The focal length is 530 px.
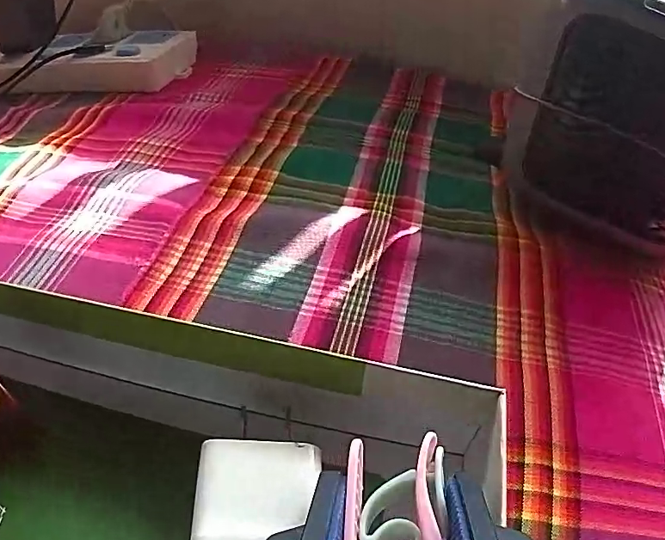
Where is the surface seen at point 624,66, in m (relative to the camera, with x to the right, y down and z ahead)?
(0.126, -0.097, 0.200)

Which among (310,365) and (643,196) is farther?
(643,196)

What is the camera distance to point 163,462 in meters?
0.144

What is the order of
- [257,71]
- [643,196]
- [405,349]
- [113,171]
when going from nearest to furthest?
[405,349]
[643,196]
[113,171]
[257,71]

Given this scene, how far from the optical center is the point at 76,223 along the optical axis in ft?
0.751

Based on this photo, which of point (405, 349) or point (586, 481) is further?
point (405, 349)

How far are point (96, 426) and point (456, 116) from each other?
0.985 ft

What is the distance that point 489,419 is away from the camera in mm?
134

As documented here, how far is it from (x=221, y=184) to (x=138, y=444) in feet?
0.478

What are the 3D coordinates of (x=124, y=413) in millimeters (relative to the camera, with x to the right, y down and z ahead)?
(-67, 43, 155)

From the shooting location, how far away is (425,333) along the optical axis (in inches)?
7.66

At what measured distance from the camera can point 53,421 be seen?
150 mm

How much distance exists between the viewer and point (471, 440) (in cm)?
14.3

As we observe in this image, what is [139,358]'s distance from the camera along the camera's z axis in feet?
0.491

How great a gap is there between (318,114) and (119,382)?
0.227 m

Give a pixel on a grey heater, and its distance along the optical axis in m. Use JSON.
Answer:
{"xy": [637, 115], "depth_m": 0.207}

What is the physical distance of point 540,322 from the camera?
204 mm

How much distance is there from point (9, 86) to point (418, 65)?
33.1 centimetres
